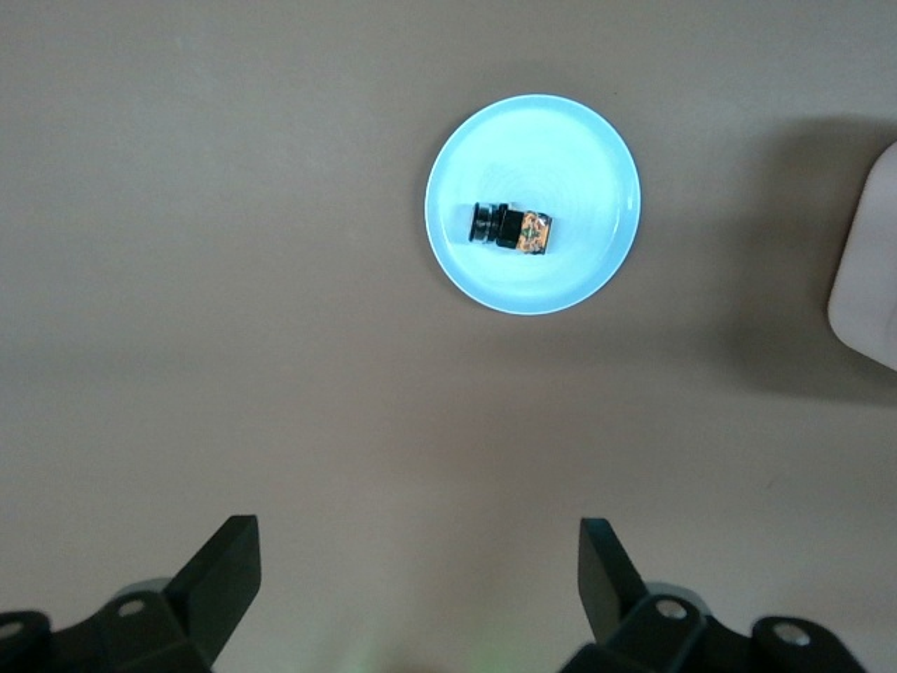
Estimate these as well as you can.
[INFO] the blue plate at <530, 153> physical width: 18.6 centimetres
